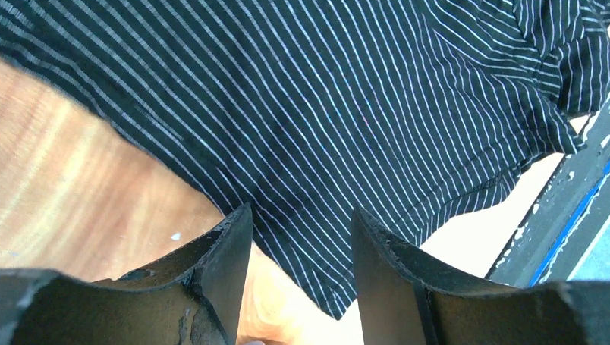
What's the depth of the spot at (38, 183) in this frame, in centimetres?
11.5 centimetres
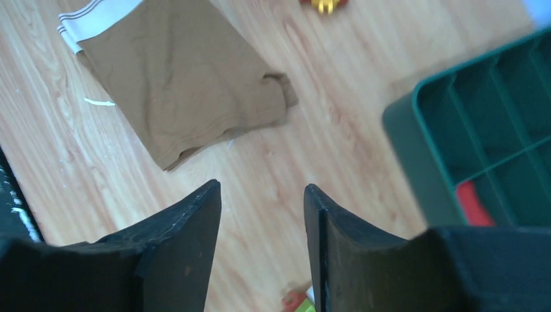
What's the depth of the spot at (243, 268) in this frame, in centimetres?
32.4 centimetres
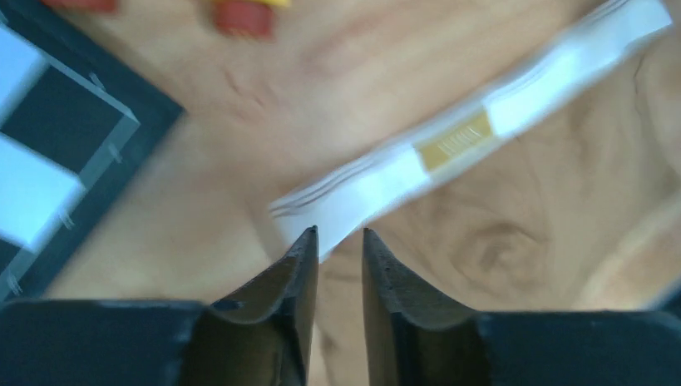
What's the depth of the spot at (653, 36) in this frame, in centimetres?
26.9 centimetres
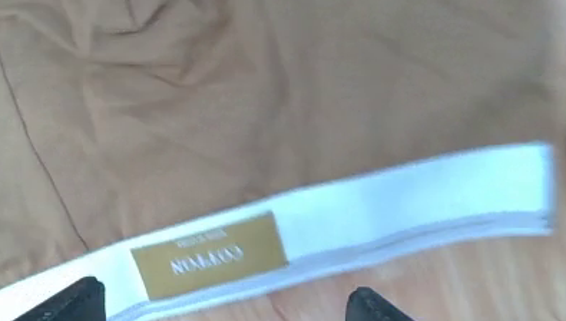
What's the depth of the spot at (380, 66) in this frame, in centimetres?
21.7 centimetres
